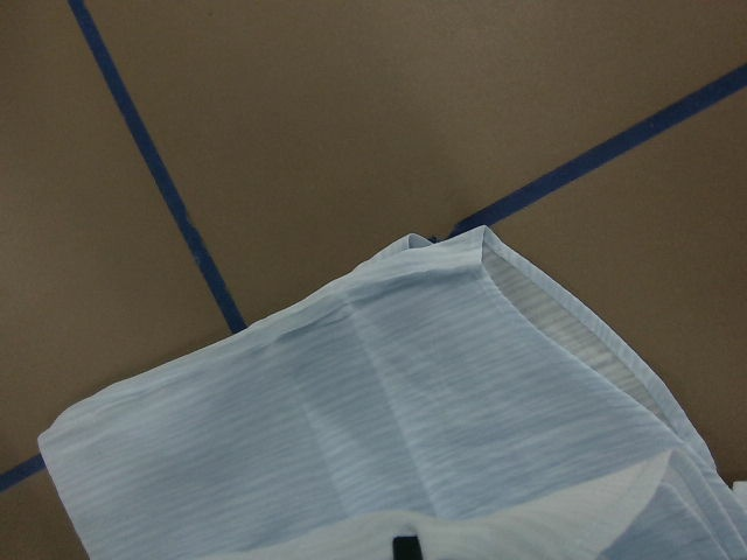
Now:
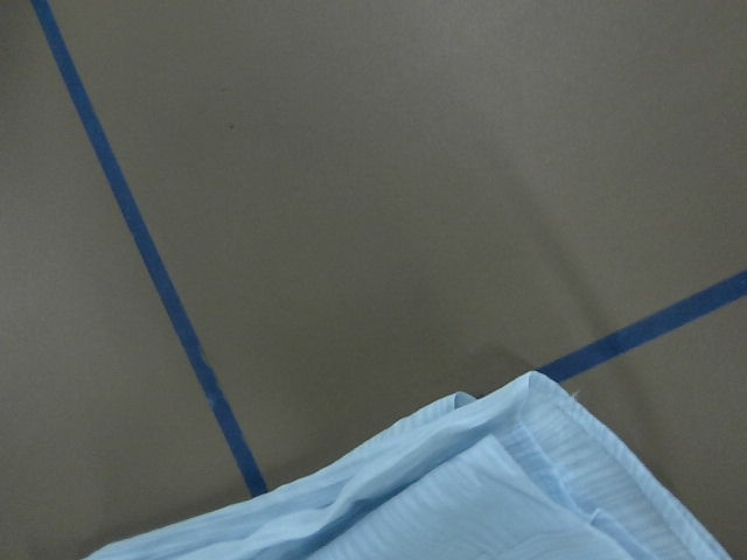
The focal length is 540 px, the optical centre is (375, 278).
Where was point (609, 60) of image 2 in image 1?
out of view
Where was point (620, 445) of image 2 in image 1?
[545, 268]
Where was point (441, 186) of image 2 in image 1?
[394, 56]
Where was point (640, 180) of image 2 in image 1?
[562, 42]
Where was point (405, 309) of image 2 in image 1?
[364, 166]
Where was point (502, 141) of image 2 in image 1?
[445, 15]
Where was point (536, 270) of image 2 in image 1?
[475, 124]
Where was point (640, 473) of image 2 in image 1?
[561, 290]
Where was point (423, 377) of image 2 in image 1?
[380, 223]
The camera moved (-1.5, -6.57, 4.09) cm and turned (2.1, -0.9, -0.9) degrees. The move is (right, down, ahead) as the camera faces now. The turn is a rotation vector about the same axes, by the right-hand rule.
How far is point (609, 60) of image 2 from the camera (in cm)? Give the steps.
Same point in image 1: out of view, so can't triangulate
Depth ≈ 24.3 cm
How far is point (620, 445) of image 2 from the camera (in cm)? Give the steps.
Same point in image 1: (545, 268)
Lens distortion: small
With the camera's turn undone = (545, 268) rotated by (-2.1, 0.9, 0.9) degrees = (554, 291)
Disparity in y = 291 - 445 = -154 px
Pixels from centre = 291 - 278 = 13 px
Depth = (focal length · move down - pixels from centre · move ahead) / disparity = (540 · (-6.57) - 13 · 4.09) / (-154) = (-3547.8 - 53.17) / (-154) = -3600.97 / (-154) = 23.4 cm
